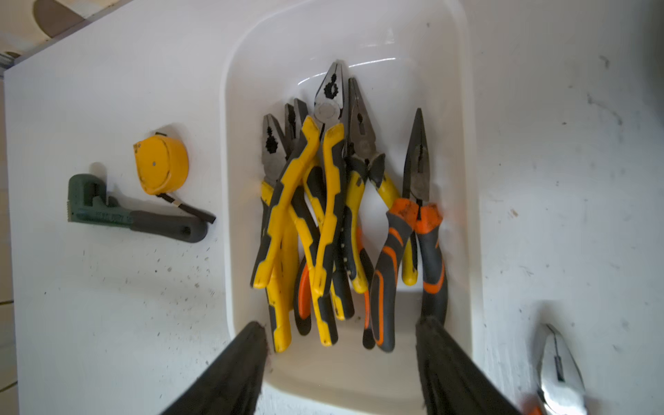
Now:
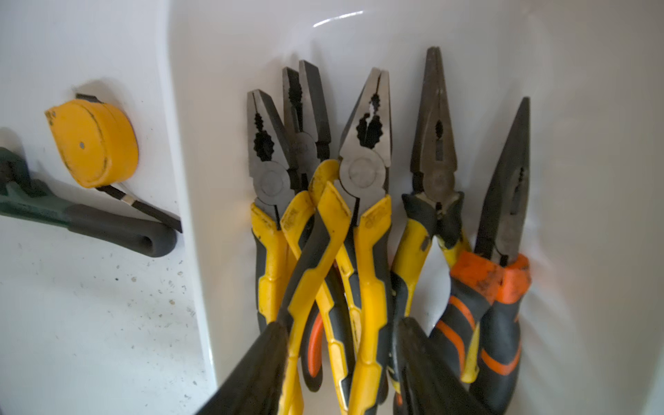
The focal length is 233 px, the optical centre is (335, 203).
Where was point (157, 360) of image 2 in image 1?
[177, 344]
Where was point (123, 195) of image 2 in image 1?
[173, 200]
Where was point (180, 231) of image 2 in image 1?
[210, 222]
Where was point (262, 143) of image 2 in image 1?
[270, 143]
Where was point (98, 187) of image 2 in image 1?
[157, 194]
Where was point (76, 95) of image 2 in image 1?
[155, 133]
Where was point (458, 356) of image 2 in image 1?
[393, 263]
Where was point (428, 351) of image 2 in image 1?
on the gripper
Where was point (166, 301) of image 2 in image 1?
[192, 285]
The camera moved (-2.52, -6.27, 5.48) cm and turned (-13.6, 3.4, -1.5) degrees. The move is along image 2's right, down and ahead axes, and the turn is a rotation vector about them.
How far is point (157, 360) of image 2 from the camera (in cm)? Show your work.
In image 1: (177, 344)
Lens distortion: small, but non-square pixels can throw off triangulation
Depth ≈ 22.4 cm
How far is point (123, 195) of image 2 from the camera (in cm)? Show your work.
In image 1: (173, 200)
Lens distortion: small
With the camera's turn undone = (173, 200) rotated by (13.6, -3.4, 1.5) degrees = (146, 137)
Shift in y = 137 - 195 = -58 px
Pixels from centre = 137 - 203 = -66 px
Depth = (focal length · move down - pixels from centre · move ahead) / shift = (233 · (-6.27) - (-66) · 5.48) / (-58) = (-1460.91 - (-361.68)) / (-58) = -1099.23 / (-58) = 19.0 cm
